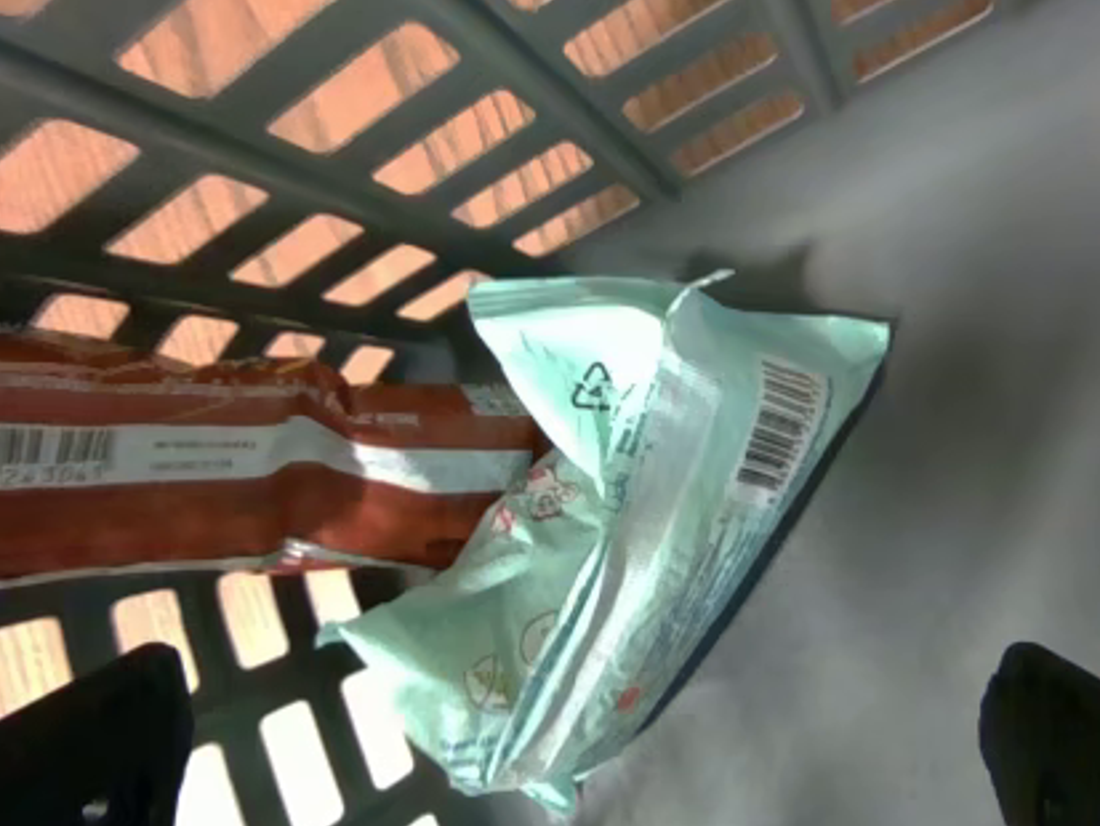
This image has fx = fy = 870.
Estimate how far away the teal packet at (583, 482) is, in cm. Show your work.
True span ≈ 10.0 cm
Edge pixels: (421, 748), (701, 292)
Span in pixels = √((701 - 421)² + (748 - 292)²) = 535 px
Depth = focal length · true span / span in pixels = 870 · 10.0 / 535 = 16.3 cm
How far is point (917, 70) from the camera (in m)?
0.17
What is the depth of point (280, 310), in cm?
16.4
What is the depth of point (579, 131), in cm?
14.6
